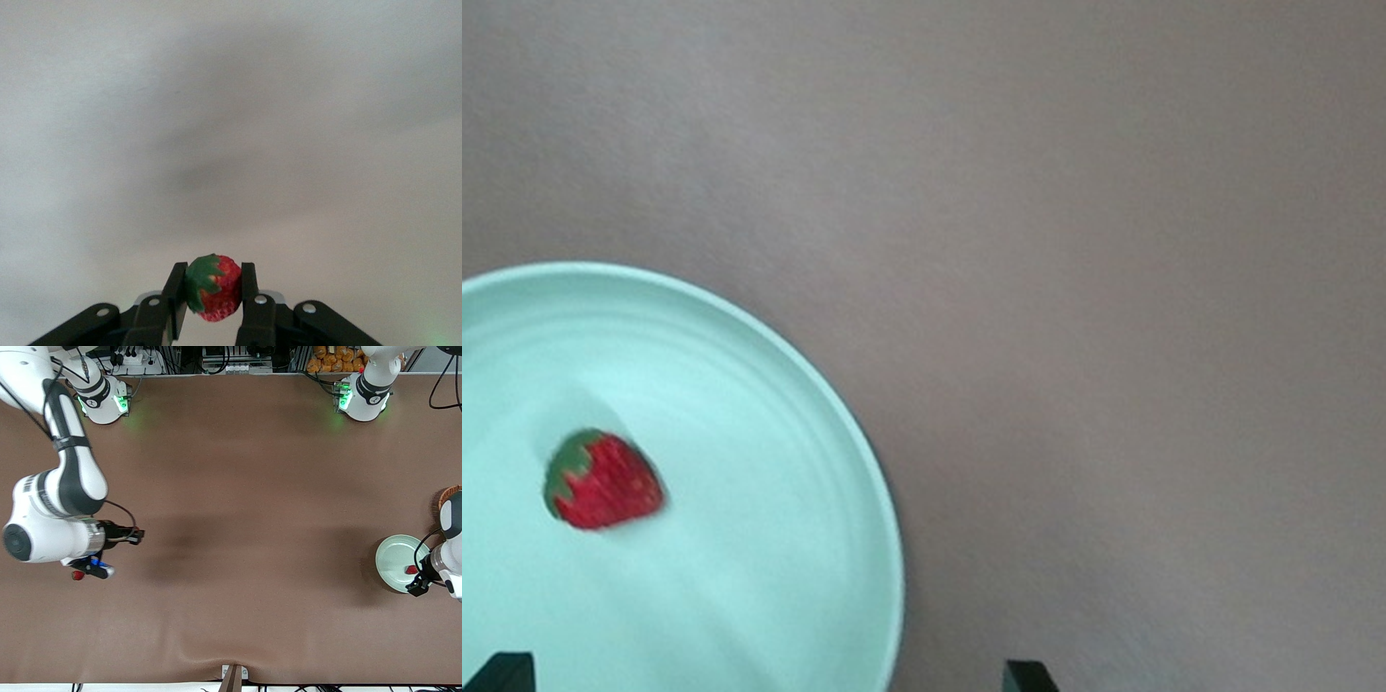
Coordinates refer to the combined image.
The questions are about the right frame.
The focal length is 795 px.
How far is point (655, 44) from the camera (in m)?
0.258
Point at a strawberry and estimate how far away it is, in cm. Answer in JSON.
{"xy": [602, 481], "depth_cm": 23.7}
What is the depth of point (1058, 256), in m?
0.261
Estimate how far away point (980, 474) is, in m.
0.267
